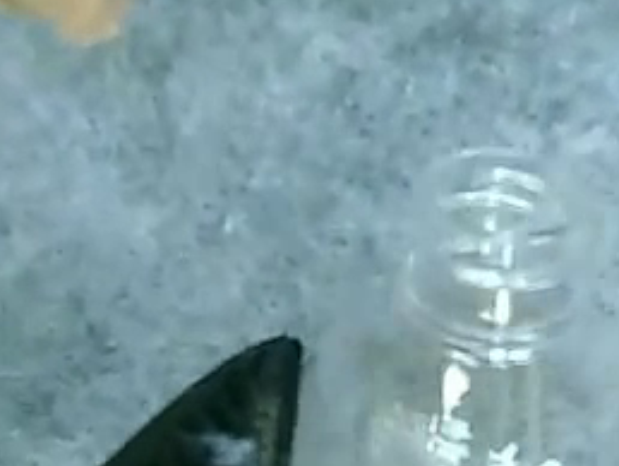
What's the camera depth reading for the surface at (526, 239)?
(A) 0.128 meters (B) 0.248 meters
Answer: A
How far off is the surface at (433, 320) from whoever took this picture?
(A) 0.132 meters (B) 0.187 meters (C) 0.265 meters
Answer: A
Give the depth of the surface at (82, 265) relative to the camera.
(A) 0.242 meters (B) 0.145 meters (C) 0.087 meters
Answer: B
Can you measure the surface at (526, 239) to the surface at (430, 421)?
(A) 0.013 meters (B) 0.057 meters (C) 0.027 meters (D) 0.006 meters
Answer: C
What's the depth of the surface at (397, 315) in this frame?
(A) 0.190 meters (B) 0.134 meters
Answer: B
Please report the distance between the lens and the surface at (457, 37).
(A) 0.035 meters (B) 0.117 meters (C) 0.064 meters
Answer: B
Tell me if the surface at (430, 421) is nearer to the camera than 0.07 meters.
(A) Yes (B) No
Answer: B
Checking: how far is the surface at (476, 411) from my camera right now?
(A) 0.094 meters (B) 0.135 meters
Answer: B
